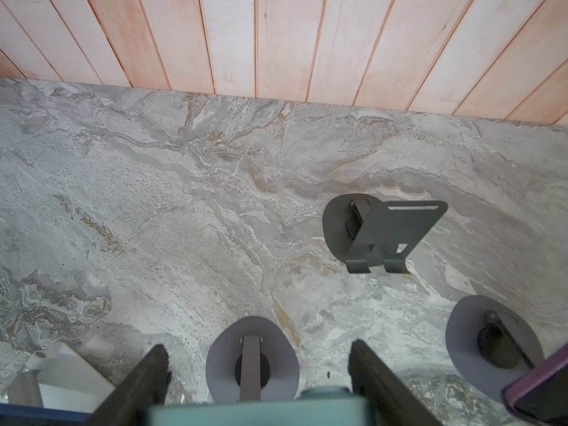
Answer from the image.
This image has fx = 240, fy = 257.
Q1. In terms of distance to the camera, which is greater: point column 340, row 235 or the teal phone seen at column 257, row 409?
a) point column 340, row 235
b) the teal phone seen at column 257, row 409
A1. a

Q2. Find the distance between point column 116, row 308 and the camera.
a) 81 millimetres
b) 135 millimetres
c) 226 millimetres
A2. c

Q3. whether point column 196, row 320 is farther from the viewer than point column 57, row 191
a) No
b) Yes
A3. a

